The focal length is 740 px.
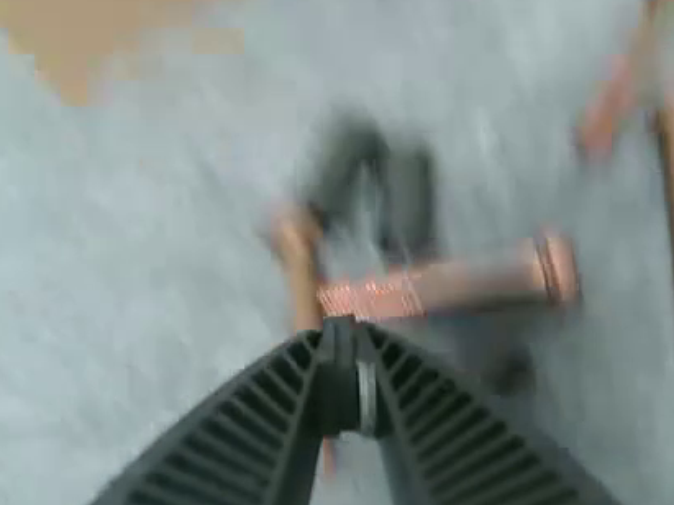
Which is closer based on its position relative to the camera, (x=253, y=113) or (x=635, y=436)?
(x=635, y=436)

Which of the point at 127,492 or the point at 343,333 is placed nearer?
the point at 127,492

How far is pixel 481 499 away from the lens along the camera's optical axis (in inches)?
3.46

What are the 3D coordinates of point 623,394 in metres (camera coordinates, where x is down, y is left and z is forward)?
(0.038, -0.077, 0.196)

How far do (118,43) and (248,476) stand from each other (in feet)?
0.752

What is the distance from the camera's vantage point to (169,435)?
0.336 feet

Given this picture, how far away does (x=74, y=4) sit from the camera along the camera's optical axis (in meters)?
0.263

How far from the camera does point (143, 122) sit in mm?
281

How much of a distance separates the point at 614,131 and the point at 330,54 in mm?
106

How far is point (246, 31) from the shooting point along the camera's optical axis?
0.940 ft

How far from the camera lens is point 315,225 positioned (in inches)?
8.88

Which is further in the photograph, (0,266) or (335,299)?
(0,266)

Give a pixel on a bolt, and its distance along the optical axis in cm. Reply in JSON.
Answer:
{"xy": [443, 281], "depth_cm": 21.2}

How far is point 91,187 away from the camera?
275mm

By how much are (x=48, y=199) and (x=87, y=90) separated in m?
0.046

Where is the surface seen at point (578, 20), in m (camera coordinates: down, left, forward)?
(-0.080, -0.083, 0.247)

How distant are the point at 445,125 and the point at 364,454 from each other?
0.109 m

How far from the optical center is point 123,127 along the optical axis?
28.3cm
